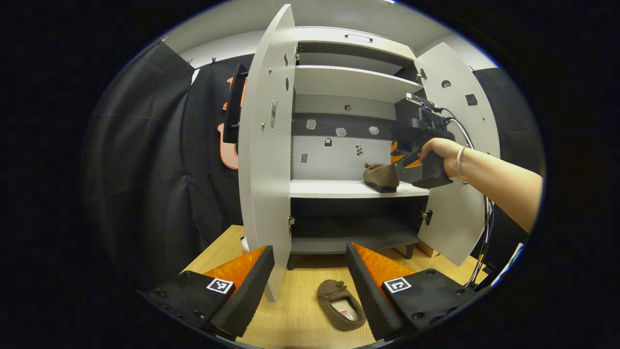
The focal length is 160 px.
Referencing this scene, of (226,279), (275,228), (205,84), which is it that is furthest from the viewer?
(205,84)

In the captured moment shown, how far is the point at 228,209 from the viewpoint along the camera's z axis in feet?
2.92

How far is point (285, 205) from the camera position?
381 millimetres

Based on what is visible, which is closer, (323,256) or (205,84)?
(323,256)

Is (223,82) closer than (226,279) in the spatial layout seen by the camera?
No

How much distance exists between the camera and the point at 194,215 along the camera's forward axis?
0.86m

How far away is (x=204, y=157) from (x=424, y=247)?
4.360ft

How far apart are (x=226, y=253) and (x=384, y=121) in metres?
1.03

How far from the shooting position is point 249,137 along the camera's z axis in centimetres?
16.1

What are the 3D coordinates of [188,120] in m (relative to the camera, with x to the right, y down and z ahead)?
(-0.851, -0.444, 0.776)

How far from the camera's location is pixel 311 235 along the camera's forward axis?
54.9 centimetres

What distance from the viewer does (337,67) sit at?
16.25 inches

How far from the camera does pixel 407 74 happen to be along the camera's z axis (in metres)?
0.46

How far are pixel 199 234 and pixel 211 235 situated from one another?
0.348ft

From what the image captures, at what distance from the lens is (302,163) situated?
2.333 ft

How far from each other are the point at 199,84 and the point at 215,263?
53.11 inches

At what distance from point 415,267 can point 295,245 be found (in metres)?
0.49

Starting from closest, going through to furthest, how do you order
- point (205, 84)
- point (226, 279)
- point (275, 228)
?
point (226, 279) → point (275, 228) → point (205, 84)

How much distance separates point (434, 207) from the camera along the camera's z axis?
1.260ft

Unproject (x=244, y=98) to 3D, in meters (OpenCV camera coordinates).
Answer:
(-0.077, -0.106, 0.153)

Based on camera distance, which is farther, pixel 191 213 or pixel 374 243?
pixel 191 213

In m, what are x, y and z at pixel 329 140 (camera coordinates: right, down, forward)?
(0.095, -0.186, 0.691)

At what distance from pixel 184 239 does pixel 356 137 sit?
1.30 meters
